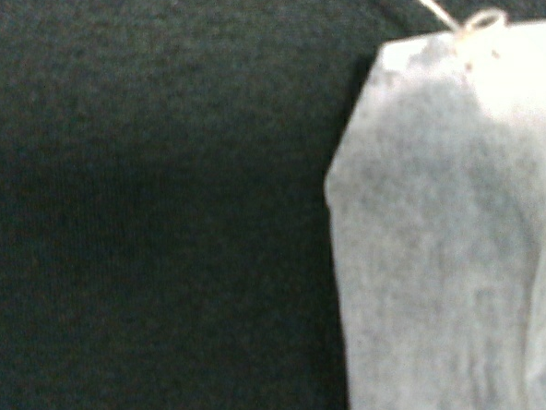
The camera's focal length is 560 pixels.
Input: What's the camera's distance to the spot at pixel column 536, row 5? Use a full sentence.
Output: The camera sees the spot at pixel column 536, row 5 at a depth of 70 mm.
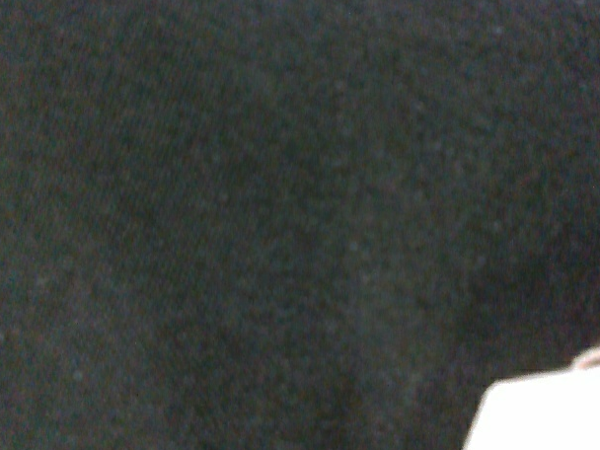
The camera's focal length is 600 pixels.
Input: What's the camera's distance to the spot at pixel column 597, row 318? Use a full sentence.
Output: The camera sees the spot at pixel column 597, row 318 at a depth of 54 mm.
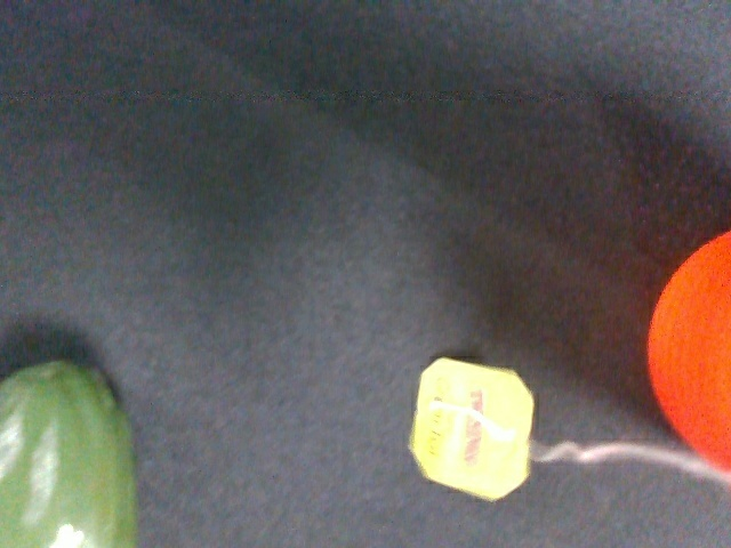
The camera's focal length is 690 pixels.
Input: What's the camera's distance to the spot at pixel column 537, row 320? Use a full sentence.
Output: The camera sees the spot at pixel column 537, row 320 at a depth of 166 mm.
